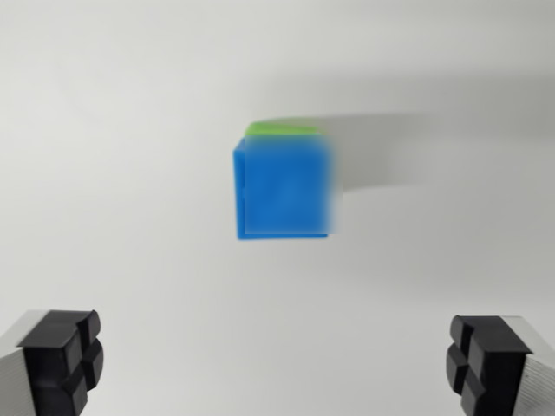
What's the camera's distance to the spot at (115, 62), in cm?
33 cm
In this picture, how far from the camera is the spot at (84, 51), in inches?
13 in
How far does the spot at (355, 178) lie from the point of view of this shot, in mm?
349 mm
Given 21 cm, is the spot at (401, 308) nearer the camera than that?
no
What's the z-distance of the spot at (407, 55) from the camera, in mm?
323 mm
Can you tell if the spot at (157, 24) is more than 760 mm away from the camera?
no
